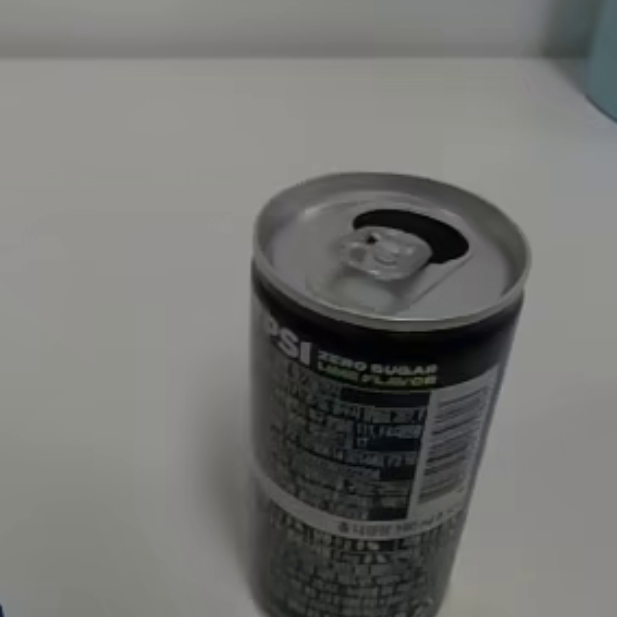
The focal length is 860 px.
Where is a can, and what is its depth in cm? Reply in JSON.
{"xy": [386, 415], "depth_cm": 15.2}
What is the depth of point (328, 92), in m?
0.475
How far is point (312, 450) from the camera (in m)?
0.160
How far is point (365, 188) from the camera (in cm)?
17.5
